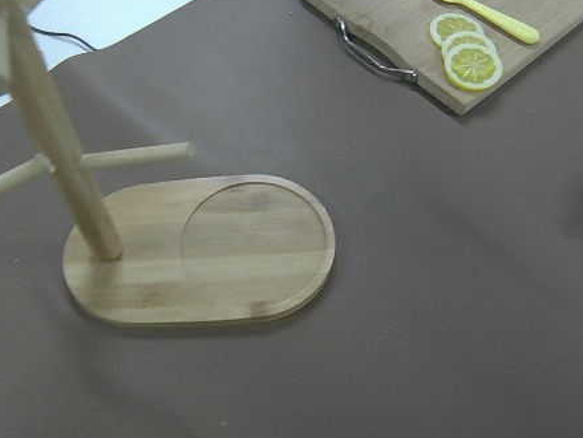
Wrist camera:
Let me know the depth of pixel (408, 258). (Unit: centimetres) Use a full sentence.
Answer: Pixel (408, 258) is at a depth of 51.4 cm.
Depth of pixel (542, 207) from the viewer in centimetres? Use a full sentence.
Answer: Measured from the camera, pixel (542, 207) is 54.4 cm away.
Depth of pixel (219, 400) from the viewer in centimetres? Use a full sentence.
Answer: The distance between the camera and pixel (219, 400) comes out to 44.9 cm.
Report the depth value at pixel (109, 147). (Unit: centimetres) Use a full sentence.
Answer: The distance from the camera to pixel (109, 147) is 57.7 cm.
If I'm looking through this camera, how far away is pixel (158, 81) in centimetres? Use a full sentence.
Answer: The image puts pixel (158, 81) at a depth of 62.3 cm.
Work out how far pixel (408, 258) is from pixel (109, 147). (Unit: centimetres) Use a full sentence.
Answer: The estimated distance from pixel (109, 147) to pixel (408, 258) is 28.7 cm.
